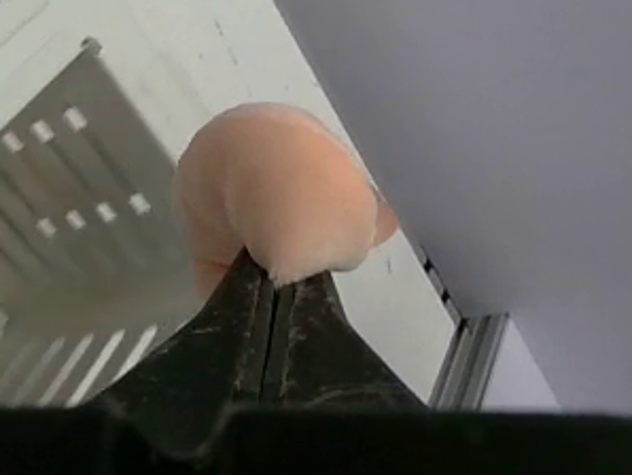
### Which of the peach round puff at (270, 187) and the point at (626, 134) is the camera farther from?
The point at (626, 134)

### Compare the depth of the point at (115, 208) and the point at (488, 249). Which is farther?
The point at (488, 249)

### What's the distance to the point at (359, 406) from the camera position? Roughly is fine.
8 cm

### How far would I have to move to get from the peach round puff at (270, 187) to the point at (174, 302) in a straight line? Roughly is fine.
10 cm

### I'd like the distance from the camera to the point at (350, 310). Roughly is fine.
47 cm

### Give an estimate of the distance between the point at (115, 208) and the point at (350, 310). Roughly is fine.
27 cm

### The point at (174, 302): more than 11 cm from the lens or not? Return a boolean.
True

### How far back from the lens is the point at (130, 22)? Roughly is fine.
19 cm

